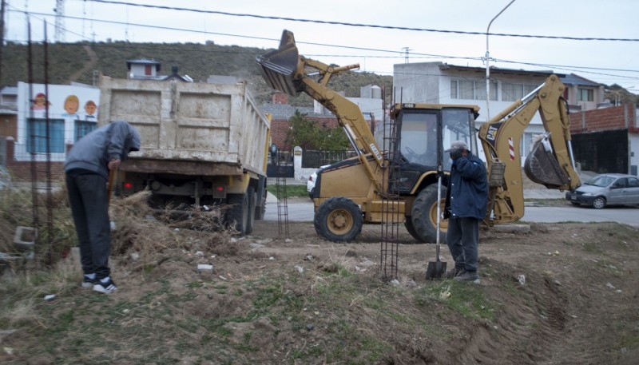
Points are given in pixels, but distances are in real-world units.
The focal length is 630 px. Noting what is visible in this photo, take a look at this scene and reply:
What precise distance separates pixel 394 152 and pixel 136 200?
3.58m

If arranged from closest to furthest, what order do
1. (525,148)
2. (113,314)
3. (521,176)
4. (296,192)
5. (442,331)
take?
1. (113,314)
2. (442,331)
3. (521,176)
4. (296,192)
5. (525,148)

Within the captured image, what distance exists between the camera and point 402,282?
7477mm

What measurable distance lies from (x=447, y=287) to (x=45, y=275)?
429cm

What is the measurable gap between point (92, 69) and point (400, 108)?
36381 mm

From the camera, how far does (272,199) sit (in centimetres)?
2786

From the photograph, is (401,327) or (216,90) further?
(216,90)

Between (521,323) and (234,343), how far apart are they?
13.0ft

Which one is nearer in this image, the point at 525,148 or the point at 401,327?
the point at 401,327

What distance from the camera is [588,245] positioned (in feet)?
40.5

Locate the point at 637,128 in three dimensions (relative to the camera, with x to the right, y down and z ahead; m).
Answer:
(19.85, -3.35, 39.19)

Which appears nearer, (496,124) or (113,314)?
(113,314)

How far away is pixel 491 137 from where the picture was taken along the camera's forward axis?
41.2ft

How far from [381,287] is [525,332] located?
175 centimetres

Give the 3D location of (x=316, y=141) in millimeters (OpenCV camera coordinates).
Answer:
(-161, -2345, 36094)

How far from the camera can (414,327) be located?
596cm

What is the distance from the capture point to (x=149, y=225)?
24.8ft

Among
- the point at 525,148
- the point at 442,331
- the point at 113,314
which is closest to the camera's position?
the point at 113,314

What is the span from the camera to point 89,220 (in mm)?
5613

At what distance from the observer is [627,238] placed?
13.9 m

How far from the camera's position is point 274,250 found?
32.3 ft

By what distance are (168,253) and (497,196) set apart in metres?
7.52

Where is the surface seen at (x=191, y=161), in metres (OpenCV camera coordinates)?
(-2.12, -0.34, 10.34)
